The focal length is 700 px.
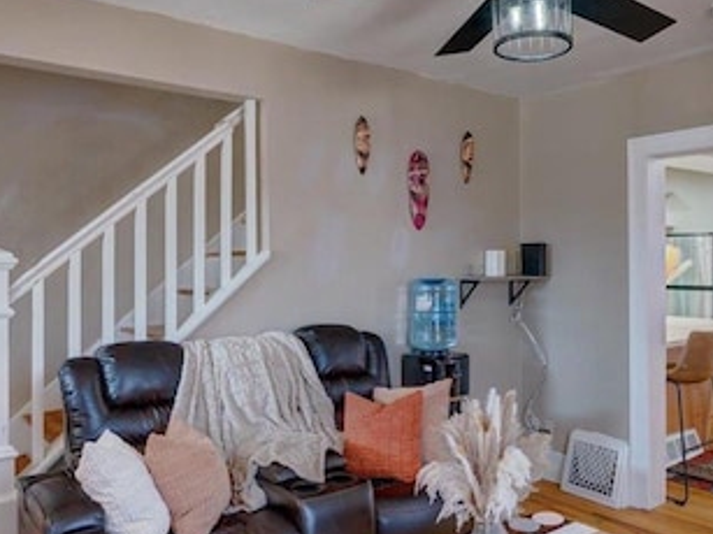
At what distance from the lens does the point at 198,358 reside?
3.09 m

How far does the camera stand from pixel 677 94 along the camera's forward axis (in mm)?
3625

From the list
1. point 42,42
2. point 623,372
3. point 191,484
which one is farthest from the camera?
point 623,372

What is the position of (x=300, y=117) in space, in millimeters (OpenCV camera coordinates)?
(-272, -772, 3692)

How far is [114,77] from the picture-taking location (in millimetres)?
3223

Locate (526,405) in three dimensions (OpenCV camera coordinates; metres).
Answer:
(1.14, 0.93, 4.56)

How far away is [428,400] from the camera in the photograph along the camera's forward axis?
10.1 feet

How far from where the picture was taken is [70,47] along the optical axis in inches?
120

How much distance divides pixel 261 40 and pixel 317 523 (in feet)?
7.59

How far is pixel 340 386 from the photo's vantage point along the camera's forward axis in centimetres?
340

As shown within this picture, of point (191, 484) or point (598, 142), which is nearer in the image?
point (191, 484)

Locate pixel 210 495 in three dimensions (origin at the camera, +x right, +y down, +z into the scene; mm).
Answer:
(-490, 787, 2451)

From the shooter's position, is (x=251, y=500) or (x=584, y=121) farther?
(x=584, y=121)

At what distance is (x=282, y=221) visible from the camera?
11.9 feet

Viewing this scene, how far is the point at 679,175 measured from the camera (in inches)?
269

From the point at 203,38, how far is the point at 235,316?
52.2 inches

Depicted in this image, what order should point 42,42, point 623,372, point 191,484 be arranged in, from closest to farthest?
point 191,484, point 42,42, point 623,372

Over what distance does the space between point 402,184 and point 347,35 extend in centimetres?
95

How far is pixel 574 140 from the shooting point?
13.9 feet

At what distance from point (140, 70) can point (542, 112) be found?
250 centimetres

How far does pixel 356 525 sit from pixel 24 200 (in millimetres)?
2560

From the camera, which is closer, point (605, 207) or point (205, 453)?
point (205, 453)

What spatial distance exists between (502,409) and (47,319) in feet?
9.65
